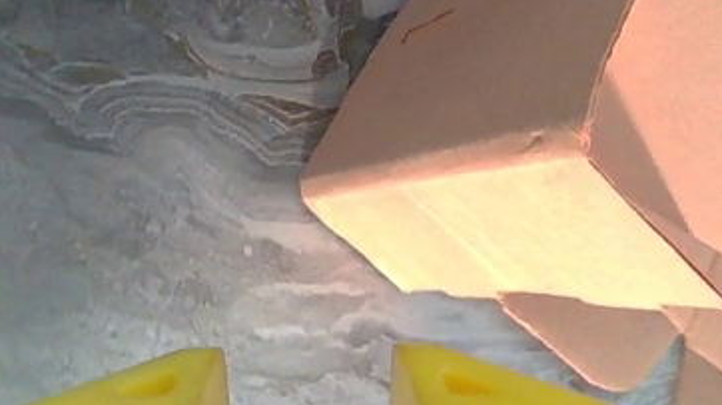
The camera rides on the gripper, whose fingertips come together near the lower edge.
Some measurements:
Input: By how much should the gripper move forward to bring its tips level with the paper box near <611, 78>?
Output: 1.7 inches
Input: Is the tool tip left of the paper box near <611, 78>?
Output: Yes
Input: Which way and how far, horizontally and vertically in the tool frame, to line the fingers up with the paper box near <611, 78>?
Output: 1.9 inches right, 0.8 inches up
